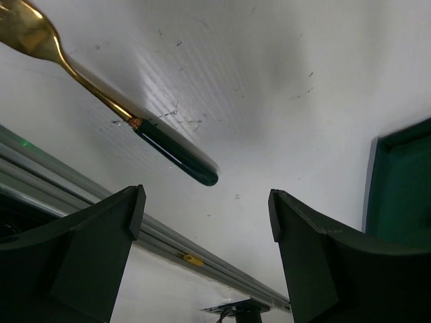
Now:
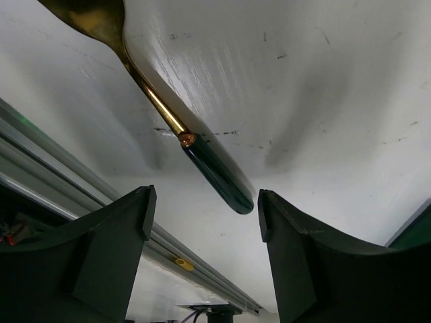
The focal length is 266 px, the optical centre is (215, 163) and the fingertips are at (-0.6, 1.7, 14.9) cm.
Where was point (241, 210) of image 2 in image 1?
[208, 183]
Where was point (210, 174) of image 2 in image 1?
[166, 152]
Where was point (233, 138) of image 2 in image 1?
[174, 117]
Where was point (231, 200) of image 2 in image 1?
[195, 173]
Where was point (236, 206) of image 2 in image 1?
[201, 179]
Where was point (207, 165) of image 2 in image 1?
[161, 144]
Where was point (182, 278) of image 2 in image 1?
[192, 273]
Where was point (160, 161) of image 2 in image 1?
[127, 150]
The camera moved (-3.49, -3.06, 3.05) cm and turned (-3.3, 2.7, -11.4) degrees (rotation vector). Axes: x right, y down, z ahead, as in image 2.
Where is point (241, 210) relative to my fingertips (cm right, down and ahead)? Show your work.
In image 1: (208, 183)
Lens distortion: small
Without the rotation = (208, 183) rotated by (3.3, -2.7, 11.4) degrees = (193, 165)
Shift in x = 193 - 241 = -48 px
Pixels from centre = 193 - 215 = -22 px
Depth = (focal length * move right - pixels from centre * move ahead) / shift = (266 * (-3.49) - (-22) * 3.05) / (-48) = (-928.34 - (-67.1)) / (-48) = -861.24 / (-48) = 17.9 cm
Right of the camera = (x - centre x) * depth / focal length = (241 - 215) * 17.9 / 266 = 1.7 cm
Down from the camera = (y - centre y) * depth / focal length = (210 - 163) * 17.9 / 266 = 3.2 cm
Offset = (right, down, depth) - fingertips = (1.7, 3.2, 17.9) - (-0.6, 1.7, 14.9) = (2.3, 1.5, 3.0) cm
Between the fingers? no
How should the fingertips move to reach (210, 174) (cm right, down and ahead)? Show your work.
In image 1: (166, 152)
Lens distortion: small
Without the rotation = (166, 152) rotated by (3.3, -2.7, 11.4) degrees = (157, 126)
Shift in x = 157 - 210 = -53 px
Pixels from centre = 157 - 215 = -58 px
Depth = (focal length * move right - pixels from centre * move ahead) / shift = (266 * (-3.49) - (-58) * 3.05) / (-53) = (-928.34 - (-176.9)) / (-53) = -751.44 / (-53) = 14.2 cm
Right of the camera = (x - centre x) * depth / focal length = (210 - 215) * 14.2 / 266 = -0.3 cm
Down from the camera = (y - centre y) * depth / focal length = (174 - 163) * 14.2 / 266 = 0.6 cm
Offset = (right, down, depth) - fingertips = (-0.3, 0.6, 14.2) - (-0.6, 1.7, 14.9) = (0.3, -1.1, -0.7) cm
Between the fingers? maybe
